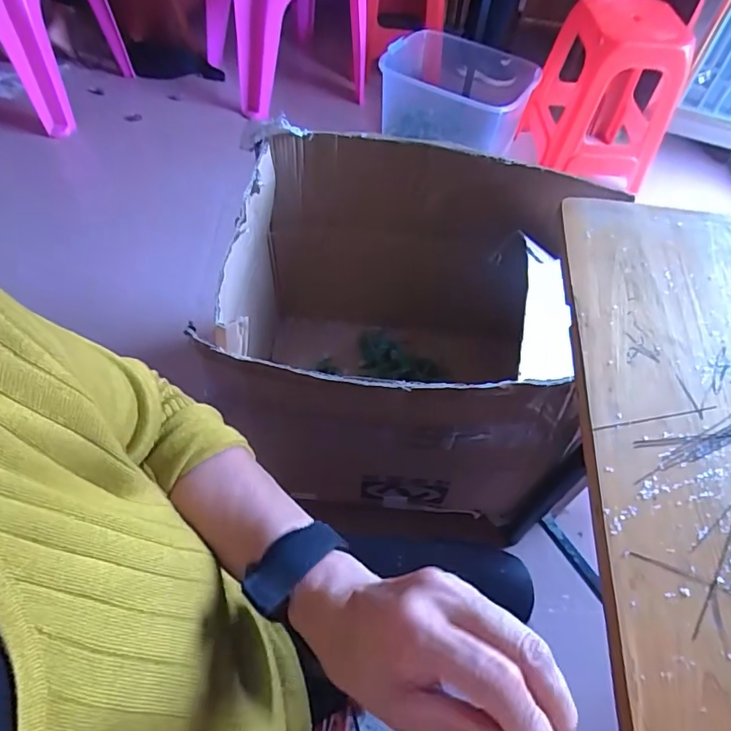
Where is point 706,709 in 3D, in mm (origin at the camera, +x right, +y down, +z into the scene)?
(183, 185, 277)

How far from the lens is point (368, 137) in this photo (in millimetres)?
905

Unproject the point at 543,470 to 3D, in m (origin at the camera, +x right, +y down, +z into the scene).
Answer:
(0.281, 0.166, 0.814)

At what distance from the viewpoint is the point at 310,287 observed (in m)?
1.287

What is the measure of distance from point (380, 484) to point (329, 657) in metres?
0.622

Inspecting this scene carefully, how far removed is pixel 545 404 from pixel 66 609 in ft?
1.948

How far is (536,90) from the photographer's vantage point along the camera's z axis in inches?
68.88

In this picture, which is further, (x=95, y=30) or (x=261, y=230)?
(x=95, y=30)

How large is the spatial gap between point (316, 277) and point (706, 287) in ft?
3.035

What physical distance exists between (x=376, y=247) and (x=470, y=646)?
1.044 metres

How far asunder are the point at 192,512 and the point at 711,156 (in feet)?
7.270

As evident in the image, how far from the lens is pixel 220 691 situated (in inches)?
10.94

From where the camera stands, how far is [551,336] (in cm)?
94.9

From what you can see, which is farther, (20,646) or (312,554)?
(312,554)

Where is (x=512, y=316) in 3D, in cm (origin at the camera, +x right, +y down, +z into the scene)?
(35.6, -11.8, 125.1)

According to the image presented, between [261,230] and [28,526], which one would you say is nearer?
[28,526]

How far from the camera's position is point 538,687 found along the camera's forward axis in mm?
204

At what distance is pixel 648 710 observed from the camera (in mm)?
276

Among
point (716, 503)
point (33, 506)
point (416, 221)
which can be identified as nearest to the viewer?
point (33, 506)

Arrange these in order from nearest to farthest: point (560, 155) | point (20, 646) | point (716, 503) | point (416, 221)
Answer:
point (20, 646) → point (716, 503) → point (416, 221) → point (560, 155)

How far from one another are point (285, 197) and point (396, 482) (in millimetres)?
602

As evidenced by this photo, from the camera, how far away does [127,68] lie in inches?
78.24

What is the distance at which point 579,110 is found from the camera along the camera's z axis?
1.489 m
